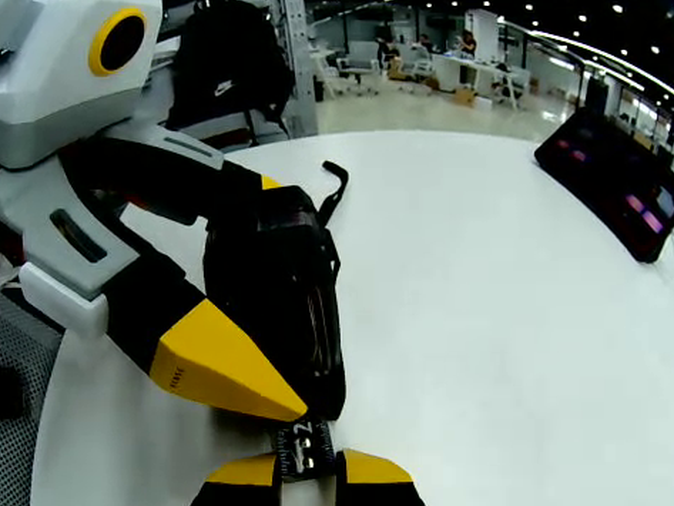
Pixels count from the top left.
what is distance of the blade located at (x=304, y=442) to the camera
10.7 cm
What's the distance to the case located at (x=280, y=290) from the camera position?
10.0 cm
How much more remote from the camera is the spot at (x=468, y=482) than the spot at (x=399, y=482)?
3.1 cm
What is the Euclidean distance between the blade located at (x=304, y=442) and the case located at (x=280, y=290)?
6.6 cm
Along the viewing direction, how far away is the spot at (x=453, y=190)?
28.1 cm
